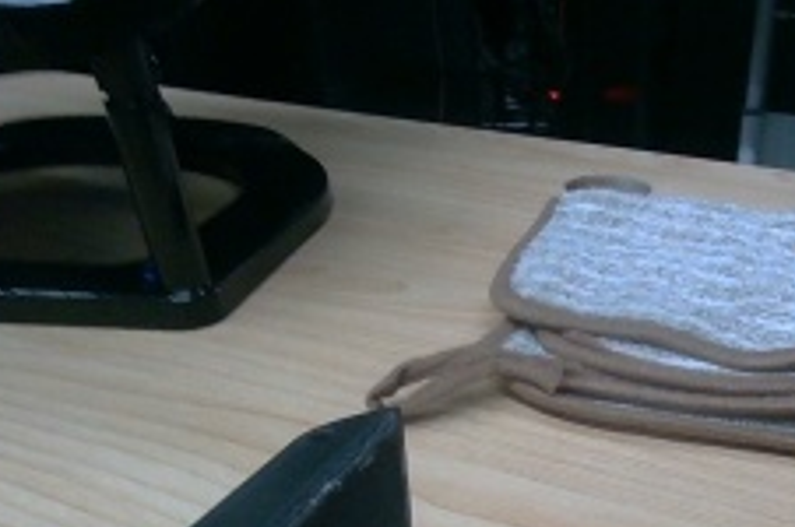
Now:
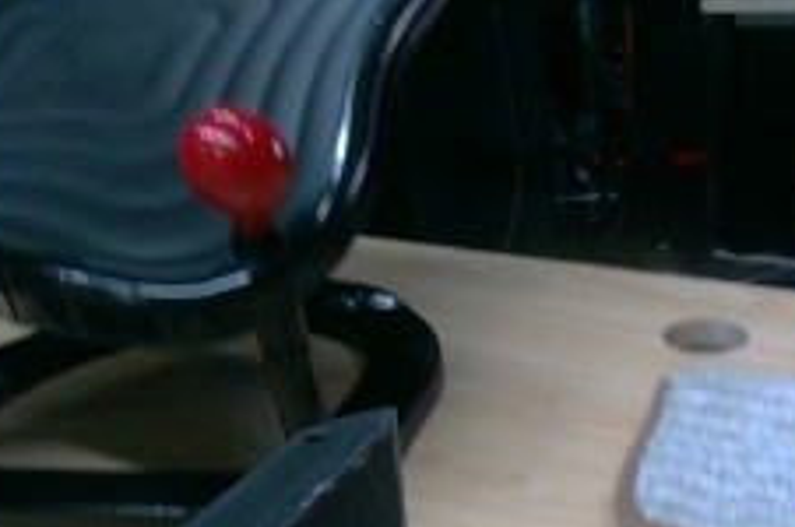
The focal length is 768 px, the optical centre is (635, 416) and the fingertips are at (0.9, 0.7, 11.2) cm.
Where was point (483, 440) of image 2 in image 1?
[365, 257]
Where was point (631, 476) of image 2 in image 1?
[510, 267]
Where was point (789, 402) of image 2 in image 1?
[680, 215]
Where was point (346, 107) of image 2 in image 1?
out of view
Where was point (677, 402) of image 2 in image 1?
[565, 212]
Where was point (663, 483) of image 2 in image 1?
[541, 271]
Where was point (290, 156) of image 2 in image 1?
out of view
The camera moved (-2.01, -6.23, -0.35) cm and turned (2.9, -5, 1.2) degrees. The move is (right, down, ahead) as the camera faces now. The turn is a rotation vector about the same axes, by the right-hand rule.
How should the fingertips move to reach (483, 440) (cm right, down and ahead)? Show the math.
In image 1: (365, 257)
Lens distortion: small
Without the rotation = (365, 257) rotated by (-2.9, 5, -1.2) degrees = (438, 306)
Disparity in y = 306 - 440 = -134 px
Pixels from centre = 306 - 416 = -110 px
Depth = (focal length × move down - pixels from centre × move ahead) / disparity = (768 × (-6.23) - (-110) × (-0.35)) / (-134) = (-4784.64 - 38.5) / (-134) = -4823.14 / (-134) = 36.0 cm
Right of the camera = (x - centre x) × depth / focal length = (483 - 635) × 36.0 / 768 = -7.1 cm
Down from the camera = (y - centre y) × depth / focal length = (440 - 416) × 36.0 / 768 = 1.1 cm
Offset = (right, down, depth) - fingertips = (-7.1, 1.1, 36.0) - (0.9, 0.7, 11.2) = (-8.0, 0.4, 24.8) cm
Between the fingers? no
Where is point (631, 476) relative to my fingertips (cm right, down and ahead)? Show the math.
In image 1: (510, 267)
Lens distortion: small
Without the rotation = (510, 267) rotated by (-2.9, 5, -1.2) degrees = (576, 310)
Disparity in y = 310 - 476 = -166 px
Pixels from centre = 310 - 416 = -106 px
Depth = (focal length × move down - pixels from centre × move ahead) / disparity = (768 × (-6.23) - (-106) × (-0.35)) / (-166) = (-4784.64 - 37.1) / (-166) = -4821.74 / (-166) = 29.0 cm
Right of the camera = (x - centre x) × depth / focal length = (631 - 635) × 29.0 / 768 = -0.2 cm
Down from the camera = (y - centre y) × depth / focal length = (476 - 416) × 29.0 / 768 = 2.3 cm
Offset = (right, down, depth) - fingertips = (-0.2, 2.3, 29.0) - (0.9, 0.7, 11.2) = (-1.1, 1.6, 17.8) cm
Between the fingers? no
